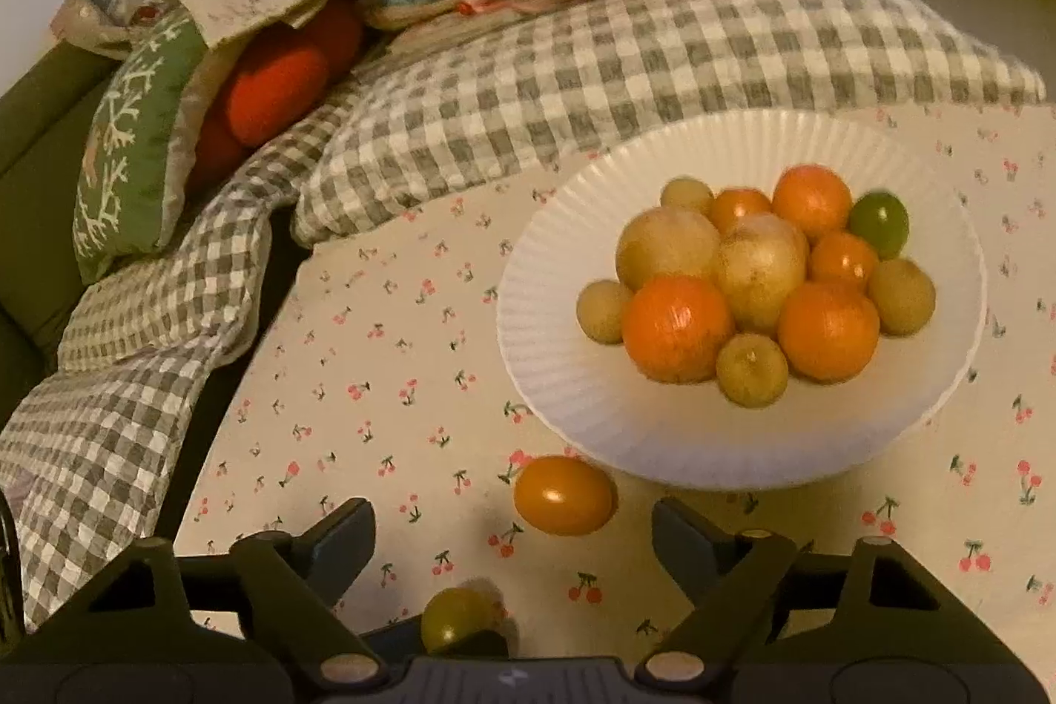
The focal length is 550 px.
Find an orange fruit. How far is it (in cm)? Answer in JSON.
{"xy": [678, 321], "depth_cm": 18.7}
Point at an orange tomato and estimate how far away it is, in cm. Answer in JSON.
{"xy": [813, 197], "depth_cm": 19.2}
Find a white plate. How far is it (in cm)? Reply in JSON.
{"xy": [657, 432], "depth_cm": 18.6}
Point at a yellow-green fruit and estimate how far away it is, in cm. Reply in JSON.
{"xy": [900, 288], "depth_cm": 15.0}
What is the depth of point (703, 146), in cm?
25.5
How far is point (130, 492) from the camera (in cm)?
31.4
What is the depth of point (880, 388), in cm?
15.4
